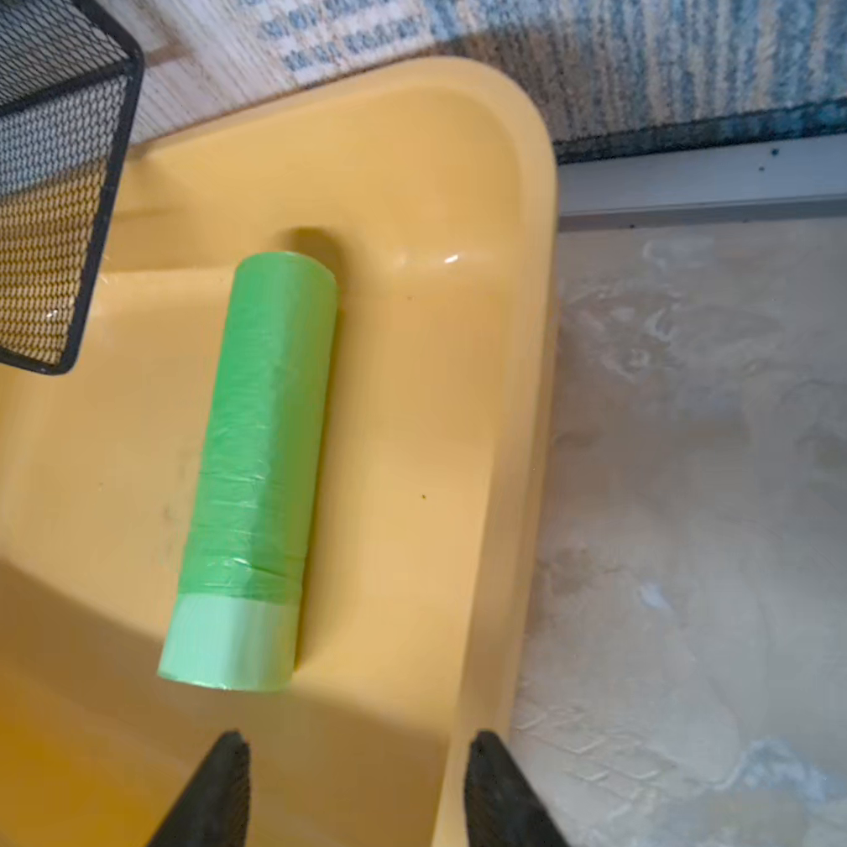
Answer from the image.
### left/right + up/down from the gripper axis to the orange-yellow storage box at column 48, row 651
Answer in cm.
left: 16.7, down: 13.5

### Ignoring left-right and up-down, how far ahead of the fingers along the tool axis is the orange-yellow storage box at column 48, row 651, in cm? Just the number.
16.3

